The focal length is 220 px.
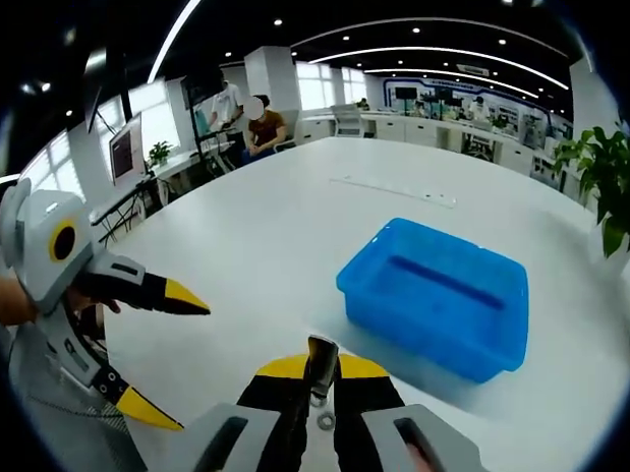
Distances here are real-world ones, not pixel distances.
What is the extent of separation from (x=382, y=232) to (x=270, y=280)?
0.143 meters

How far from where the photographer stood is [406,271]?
9.16 inches

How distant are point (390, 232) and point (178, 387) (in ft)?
0.928

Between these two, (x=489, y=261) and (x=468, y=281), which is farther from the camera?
(x=468, y=281)

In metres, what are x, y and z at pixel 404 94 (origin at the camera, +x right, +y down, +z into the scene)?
(1.856, -3.055, 3.544)

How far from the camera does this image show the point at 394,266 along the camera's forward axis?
0.242 m

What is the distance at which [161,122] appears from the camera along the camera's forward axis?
2.730 meters

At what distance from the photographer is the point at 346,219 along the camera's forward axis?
1.156 ft

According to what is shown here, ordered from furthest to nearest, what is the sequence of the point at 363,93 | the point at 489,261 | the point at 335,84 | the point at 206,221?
the point at 363,93
the point at 335,84
the point at 206,221
the point at 489,261

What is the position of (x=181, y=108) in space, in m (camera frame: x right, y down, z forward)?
(-2.466, -2.397, 2.883)

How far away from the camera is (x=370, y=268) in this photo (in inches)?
8.42

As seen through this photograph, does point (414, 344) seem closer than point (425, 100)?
Yes

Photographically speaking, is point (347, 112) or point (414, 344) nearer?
point (414, 344)

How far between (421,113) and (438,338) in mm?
4944

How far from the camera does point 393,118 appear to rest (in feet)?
7.276

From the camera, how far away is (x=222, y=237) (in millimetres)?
359

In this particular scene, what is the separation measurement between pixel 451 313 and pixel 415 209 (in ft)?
0.748

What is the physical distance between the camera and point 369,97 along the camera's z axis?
4.960 m

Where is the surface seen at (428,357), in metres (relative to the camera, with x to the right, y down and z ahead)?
(0.097, 0.102, 0.142)

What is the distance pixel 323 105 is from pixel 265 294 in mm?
5367

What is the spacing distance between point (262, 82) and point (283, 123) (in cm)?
245.0

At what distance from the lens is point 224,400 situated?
0.134 meters

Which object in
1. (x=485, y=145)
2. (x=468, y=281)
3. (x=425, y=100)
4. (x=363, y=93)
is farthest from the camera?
(x=363, y=93)
